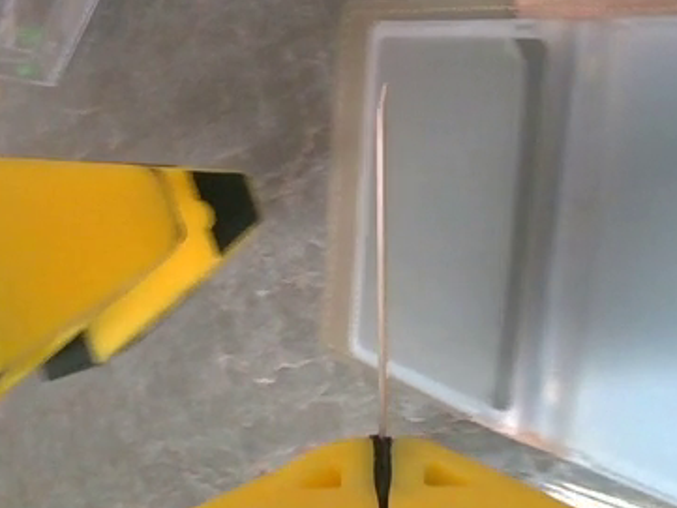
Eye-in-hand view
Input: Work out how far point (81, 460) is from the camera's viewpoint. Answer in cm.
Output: Looks like 40.2 cm.
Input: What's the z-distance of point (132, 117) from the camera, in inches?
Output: Depth: 12.7 in.
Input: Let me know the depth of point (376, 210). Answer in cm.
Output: 20.3 cm from the camera.
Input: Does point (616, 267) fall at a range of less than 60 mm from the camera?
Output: No.
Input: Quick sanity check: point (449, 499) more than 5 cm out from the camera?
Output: Yes.
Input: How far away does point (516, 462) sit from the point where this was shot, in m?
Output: Roughly 0.184 m from the viewpoint.
